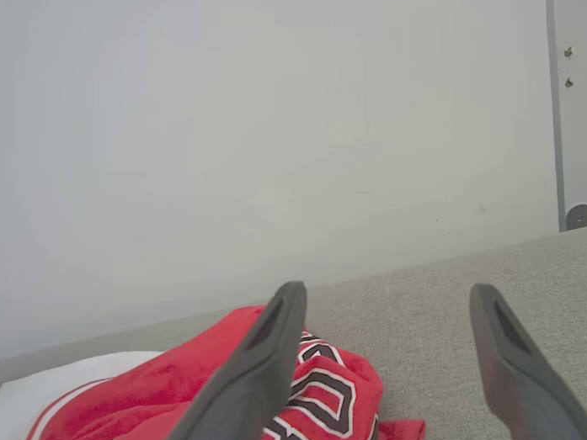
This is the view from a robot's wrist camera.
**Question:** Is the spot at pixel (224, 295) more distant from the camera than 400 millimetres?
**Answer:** yes

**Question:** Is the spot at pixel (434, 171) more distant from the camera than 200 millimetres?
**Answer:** yes

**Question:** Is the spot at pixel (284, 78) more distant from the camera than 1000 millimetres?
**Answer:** no

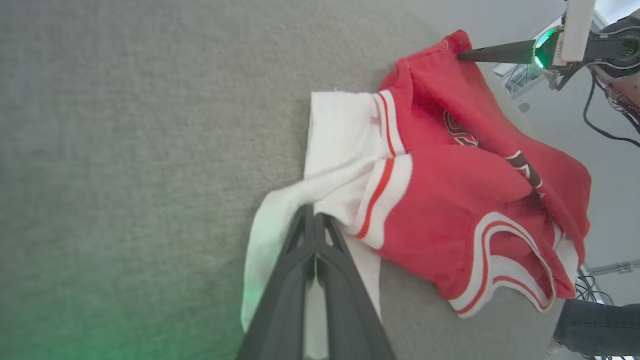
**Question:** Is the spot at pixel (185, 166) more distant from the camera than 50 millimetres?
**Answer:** yes

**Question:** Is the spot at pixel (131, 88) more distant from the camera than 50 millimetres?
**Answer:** yes

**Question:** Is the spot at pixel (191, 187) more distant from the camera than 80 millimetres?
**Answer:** yes

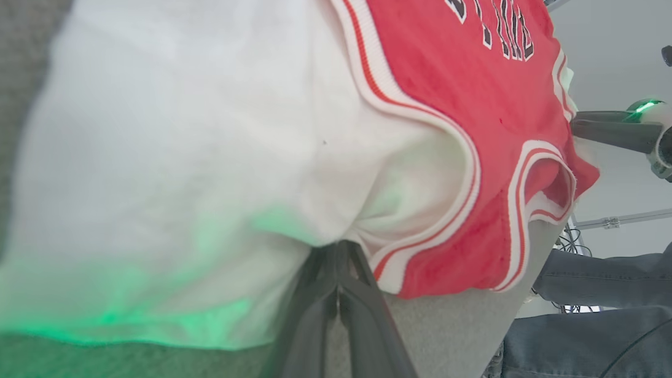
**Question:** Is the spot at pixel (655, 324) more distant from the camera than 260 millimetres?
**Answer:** yes

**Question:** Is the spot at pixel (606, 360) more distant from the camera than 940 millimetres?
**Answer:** no

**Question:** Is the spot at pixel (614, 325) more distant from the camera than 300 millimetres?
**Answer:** yes

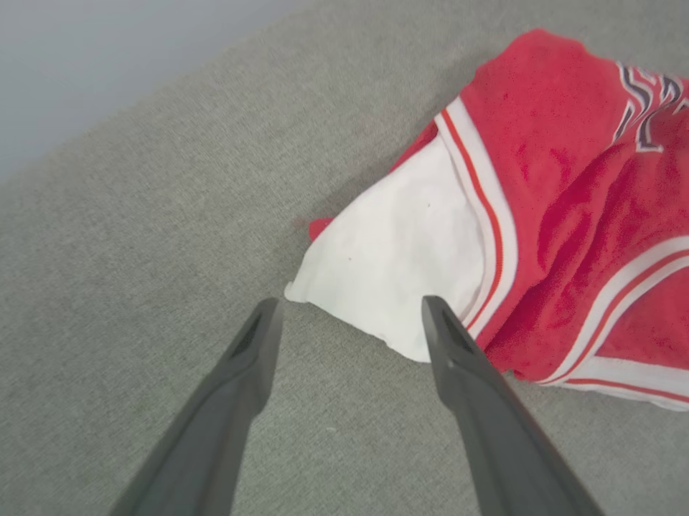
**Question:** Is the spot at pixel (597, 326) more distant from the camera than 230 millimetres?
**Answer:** no

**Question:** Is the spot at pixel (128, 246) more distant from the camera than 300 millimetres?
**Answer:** no

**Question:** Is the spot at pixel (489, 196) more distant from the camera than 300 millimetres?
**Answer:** no

